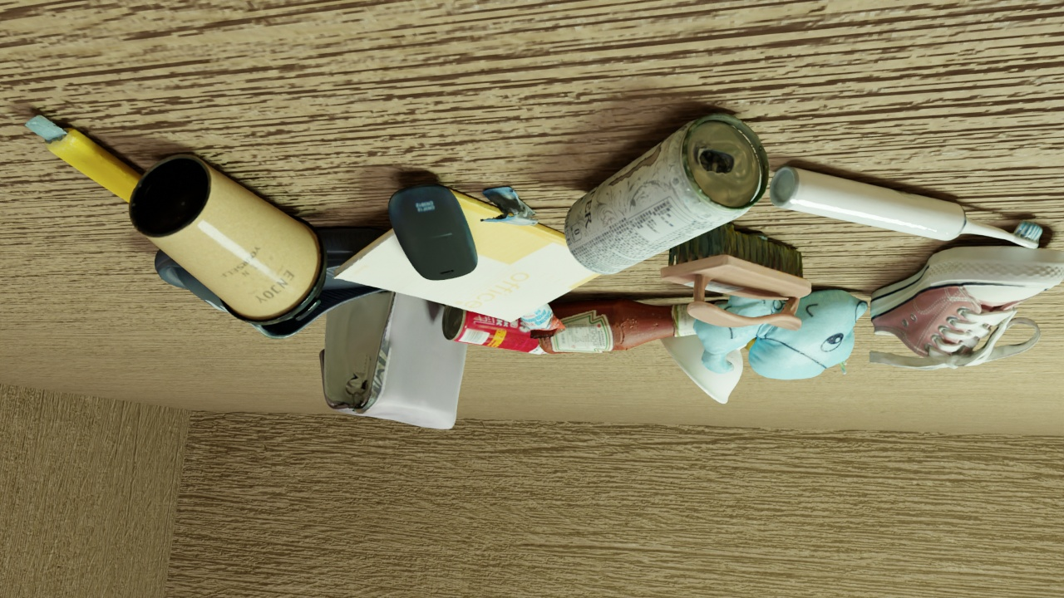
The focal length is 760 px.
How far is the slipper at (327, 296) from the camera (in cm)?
68.5
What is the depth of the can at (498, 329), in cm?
88.0
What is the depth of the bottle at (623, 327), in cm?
82.5
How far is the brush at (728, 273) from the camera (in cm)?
61.5
